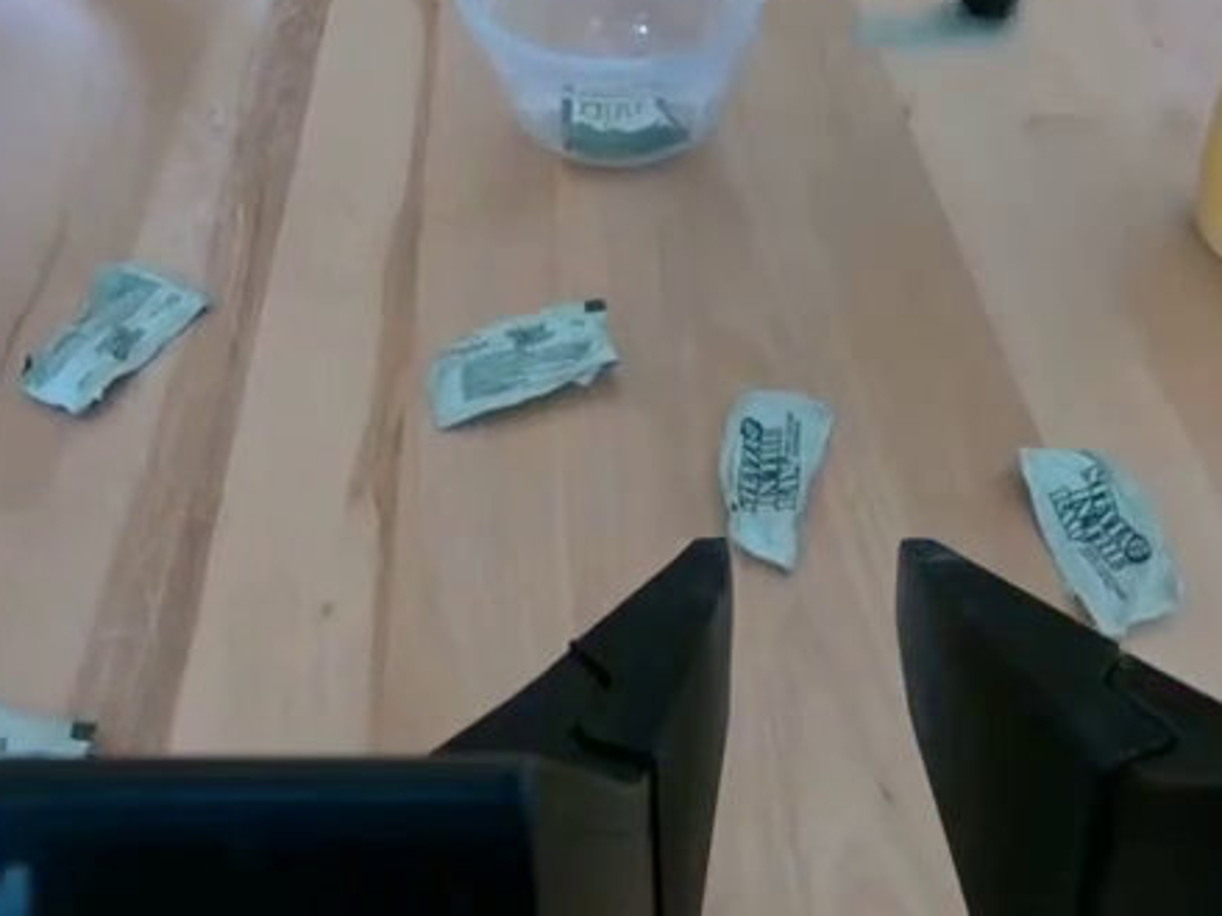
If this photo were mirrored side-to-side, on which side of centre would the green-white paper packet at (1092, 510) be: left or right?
Left.
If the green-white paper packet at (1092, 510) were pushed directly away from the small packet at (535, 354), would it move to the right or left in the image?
Right.
